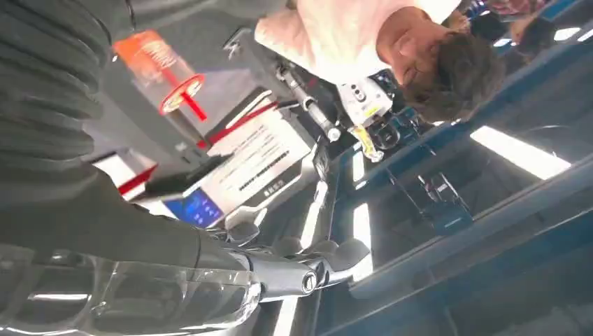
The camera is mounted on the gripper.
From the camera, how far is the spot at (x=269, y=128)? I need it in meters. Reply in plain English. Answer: The spot at (x=269, y=128) sits 5.629 meters from the camera.
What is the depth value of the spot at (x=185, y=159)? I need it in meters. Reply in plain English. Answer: The camera is separated from the spot at (x=185, y=159) by 1.348 meters.
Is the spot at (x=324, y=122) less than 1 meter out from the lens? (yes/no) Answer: No.
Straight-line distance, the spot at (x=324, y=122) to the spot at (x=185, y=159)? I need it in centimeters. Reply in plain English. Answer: A straight line from the spot at (x=324, y=122) to the spot at (x=185, y=159) would be 99.8 centimeters long.
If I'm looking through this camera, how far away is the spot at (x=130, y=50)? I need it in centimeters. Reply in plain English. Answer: Along the camera's viewing axis, the spot at (x=130, y=50) is 47.2 centimeters out.
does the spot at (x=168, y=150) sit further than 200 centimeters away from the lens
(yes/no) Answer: No.
